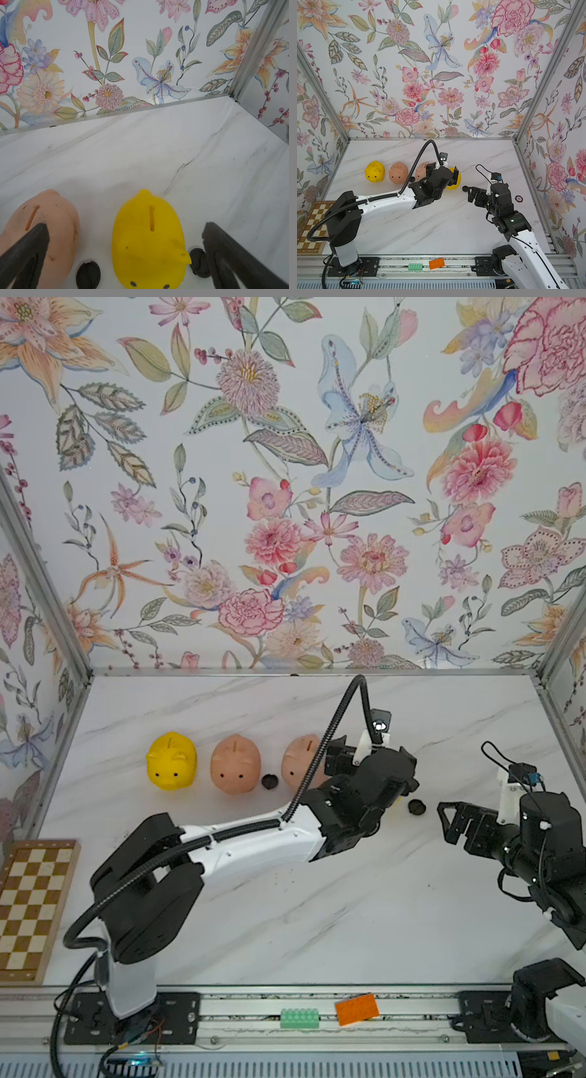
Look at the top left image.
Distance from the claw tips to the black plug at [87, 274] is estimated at 209 mm.
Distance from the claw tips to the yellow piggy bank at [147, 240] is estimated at 102 mm.
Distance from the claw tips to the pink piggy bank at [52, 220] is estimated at 154 mm.
